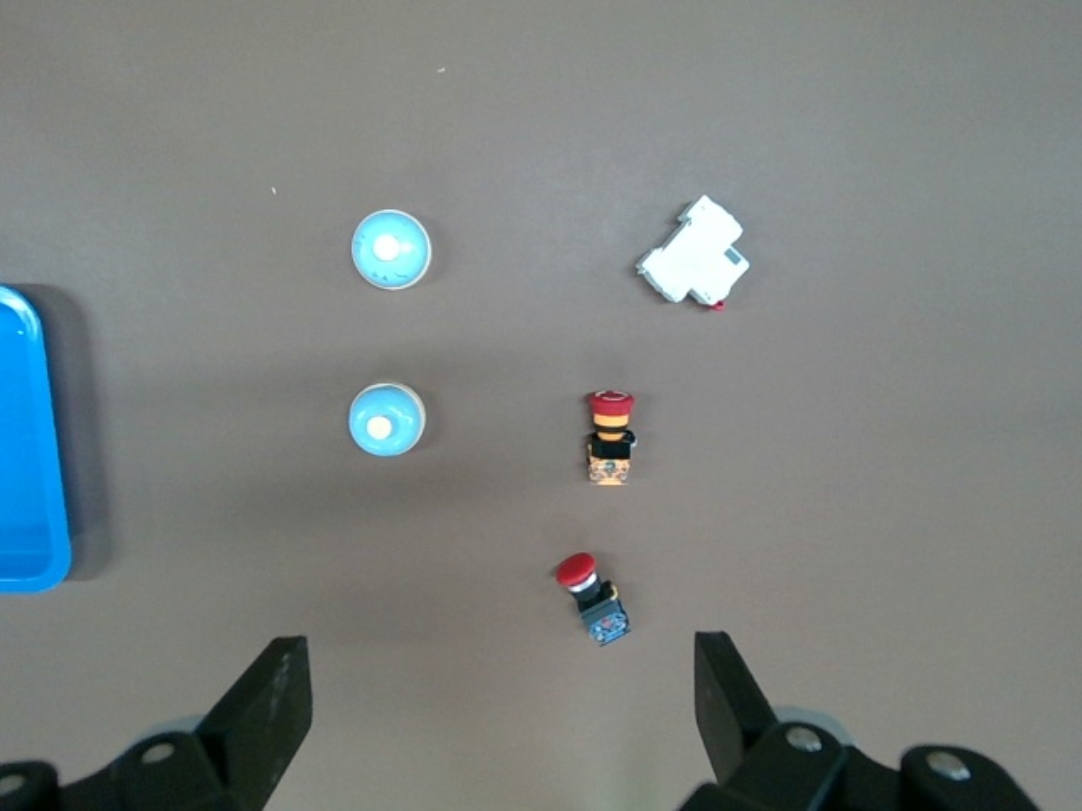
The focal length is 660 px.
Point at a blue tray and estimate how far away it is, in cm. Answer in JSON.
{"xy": [36, 544], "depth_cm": 57.9}
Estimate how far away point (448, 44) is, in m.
0.514
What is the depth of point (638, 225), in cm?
54.4
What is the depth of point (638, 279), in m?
0.553
